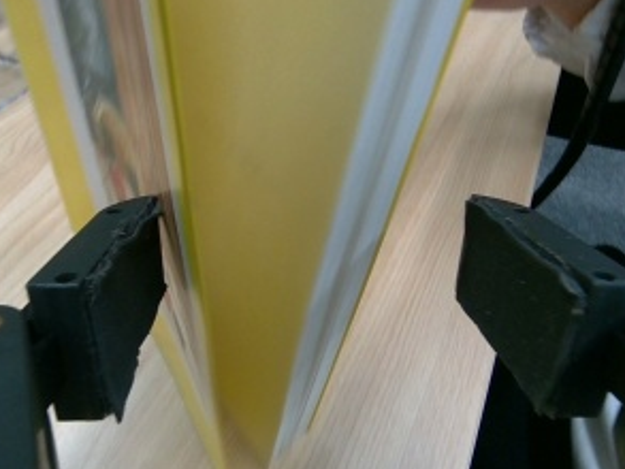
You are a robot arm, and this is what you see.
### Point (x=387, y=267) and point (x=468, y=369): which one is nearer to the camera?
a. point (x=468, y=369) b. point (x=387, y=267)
a.

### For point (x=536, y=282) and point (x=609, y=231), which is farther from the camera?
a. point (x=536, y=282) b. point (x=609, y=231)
b.

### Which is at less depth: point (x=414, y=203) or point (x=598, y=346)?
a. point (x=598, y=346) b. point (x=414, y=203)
a.

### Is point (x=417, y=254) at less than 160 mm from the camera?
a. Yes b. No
b.

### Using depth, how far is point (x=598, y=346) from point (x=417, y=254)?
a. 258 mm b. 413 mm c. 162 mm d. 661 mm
c.

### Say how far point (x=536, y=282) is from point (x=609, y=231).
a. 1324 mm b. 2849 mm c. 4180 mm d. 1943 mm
a.

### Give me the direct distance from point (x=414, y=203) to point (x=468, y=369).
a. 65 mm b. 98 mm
b.

